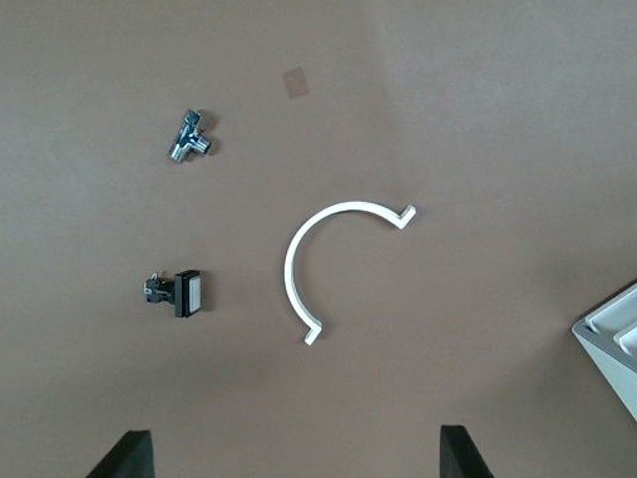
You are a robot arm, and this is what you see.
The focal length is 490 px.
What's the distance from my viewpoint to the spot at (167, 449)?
608 millimetres

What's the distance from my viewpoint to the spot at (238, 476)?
608 millimetres

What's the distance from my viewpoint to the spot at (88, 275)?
583 millimetres

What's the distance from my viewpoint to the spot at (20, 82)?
558 millimetres

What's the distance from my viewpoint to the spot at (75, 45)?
549 millimetres

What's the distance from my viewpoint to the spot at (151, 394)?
599 millimetres

